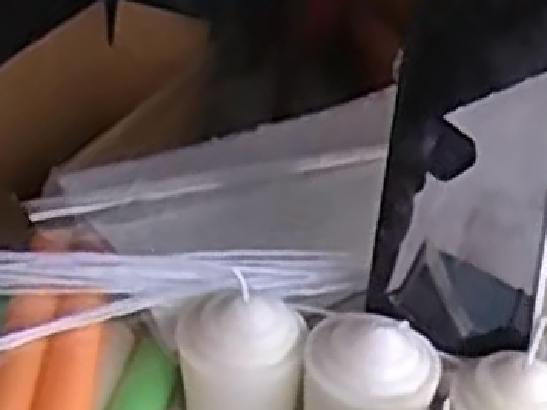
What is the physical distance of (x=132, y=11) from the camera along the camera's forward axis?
5.594 feet

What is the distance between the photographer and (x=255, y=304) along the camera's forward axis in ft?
1.608

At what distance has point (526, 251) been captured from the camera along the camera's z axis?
0.517m

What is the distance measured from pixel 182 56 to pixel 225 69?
3.40 inches

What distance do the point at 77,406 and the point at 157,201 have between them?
0.446ft

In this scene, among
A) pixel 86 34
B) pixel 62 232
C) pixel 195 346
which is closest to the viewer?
pixel 195 346

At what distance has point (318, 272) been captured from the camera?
541mm

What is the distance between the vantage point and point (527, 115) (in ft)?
1.663

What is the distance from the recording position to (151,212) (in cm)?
57.2

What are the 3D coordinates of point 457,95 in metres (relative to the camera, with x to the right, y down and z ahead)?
(0.083, -0.049, 0.506)

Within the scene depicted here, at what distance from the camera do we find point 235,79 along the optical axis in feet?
5.895

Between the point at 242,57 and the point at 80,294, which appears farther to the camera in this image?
the point at 242,57

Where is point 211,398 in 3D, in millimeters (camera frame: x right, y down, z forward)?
(-27, 83, 495)

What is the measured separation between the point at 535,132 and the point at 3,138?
120.2 cm

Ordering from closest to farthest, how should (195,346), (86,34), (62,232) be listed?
(195,346) < (62,232) < (86,34)

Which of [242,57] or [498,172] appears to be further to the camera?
[242,57]

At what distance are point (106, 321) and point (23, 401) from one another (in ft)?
0.192

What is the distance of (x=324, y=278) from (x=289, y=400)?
65 mm

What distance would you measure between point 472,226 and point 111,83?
4.041 ft

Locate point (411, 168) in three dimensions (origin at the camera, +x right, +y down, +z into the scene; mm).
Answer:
(63, -17, 514)

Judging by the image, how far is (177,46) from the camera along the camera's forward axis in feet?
5.580

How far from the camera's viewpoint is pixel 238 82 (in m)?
1.801

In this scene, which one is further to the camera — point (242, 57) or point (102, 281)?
point (242, 57)
